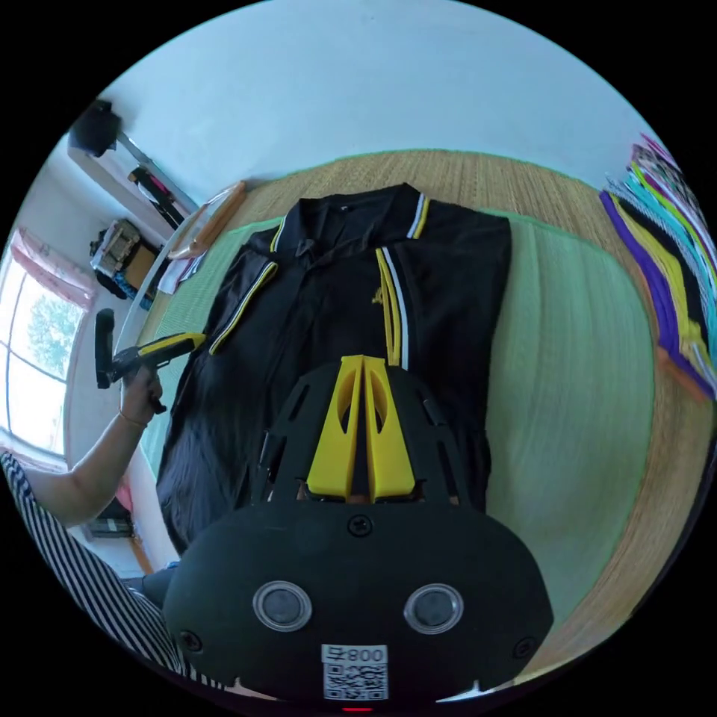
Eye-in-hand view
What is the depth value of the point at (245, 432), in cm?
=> 29.1 cm.
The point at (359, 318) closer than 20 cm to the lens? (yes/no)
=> No.
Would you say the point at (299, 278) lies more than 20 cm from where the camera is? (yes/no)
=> Yes.
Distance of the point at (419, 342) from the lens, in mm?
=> 234 mm.
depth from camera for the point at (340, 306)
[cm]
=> 30.2 cm.
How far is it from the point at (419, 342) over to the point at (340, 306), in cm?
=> 13.3 cm.
